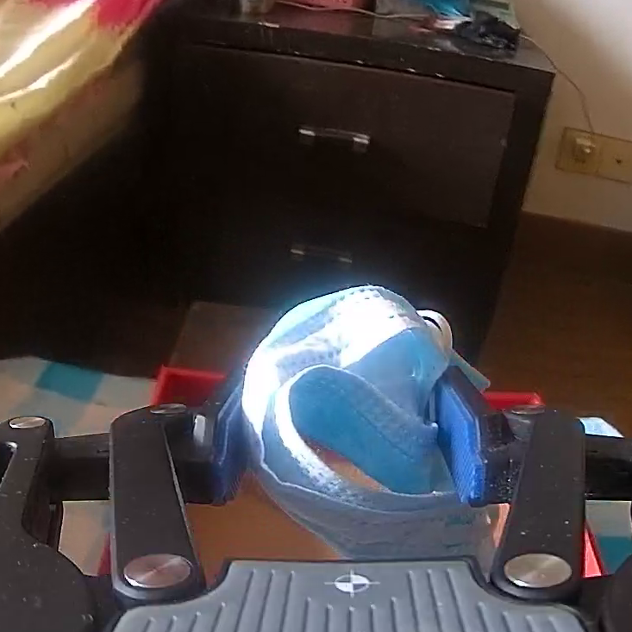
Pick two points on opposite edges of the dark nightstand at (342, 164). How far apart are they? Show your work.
Actual span ≈ 50.5 cm
Edges: (168, 128), (521, 202)
Span in pixels = √((521 − 168)² + (202 − 128)²) = 361 px
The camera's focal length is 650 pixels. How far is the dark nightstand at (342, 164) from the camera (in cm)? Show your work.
Depth = focal length × actual span / span in pixels = 650 × 50.5 / 361 = 90.9 cm
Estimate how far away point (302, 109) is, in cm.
84.7
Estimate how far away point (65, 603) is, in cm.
5.2
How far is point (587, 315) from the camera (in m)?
1.199
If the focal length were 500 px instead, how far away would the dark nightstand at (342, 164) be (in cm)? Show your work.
Depth = focal length × actual span / span in pixels = 500 × 50.5 / 361 = 69.9 cm
